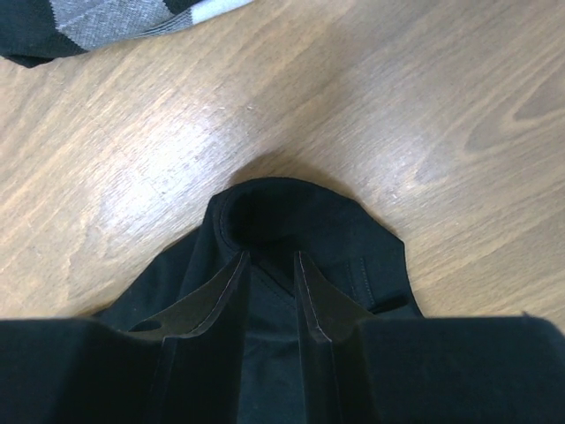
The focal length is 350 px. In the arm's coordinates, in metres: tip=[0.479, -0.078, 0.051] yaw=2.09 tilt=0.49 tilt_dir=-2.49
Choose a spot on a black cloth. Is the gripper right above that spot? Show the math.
Black cloth: at (271, 218)
Going straight down, the gripper lands at: (276, 232)
Offset right in the image ≈ -0.003 m
Offset up in the image ≈ 0.007 m
Image right, in the arm's axes = (cos(yaw), sin(yaw)) = (cos(2.09), sin(2.09)) = (-0.496, 0.868)
Image up, in the arm's axes = (-sin(yaw), cos(yaw)) = (-0.868, -0.496)
Move = offset right × image right + offset up × image up = -0.003 × (-0.496, 0.868) + 0.007 × (-0.868, -0.496) = (-0.005, -0.006) m
Target = tip + move = (0.479, -0.078) + (-0.005, -0.006) = (0.474, -0.084) m
Distance to move = √((-0.005)² + (-0.006)²) = 0.008 m
Lined up (within 0.02 m)? 0.008 < 0.02, so yes
